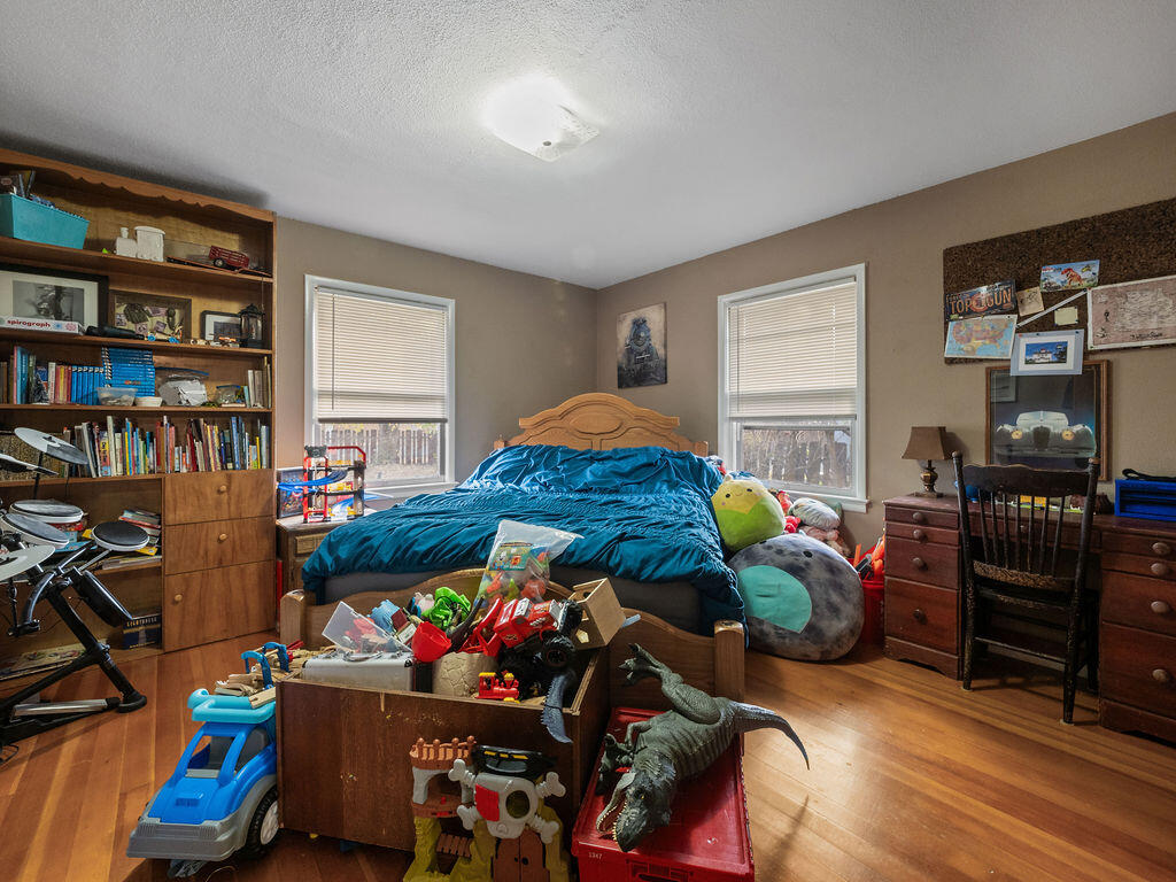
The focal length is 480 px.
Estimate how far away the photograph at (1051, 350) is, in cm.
228.7
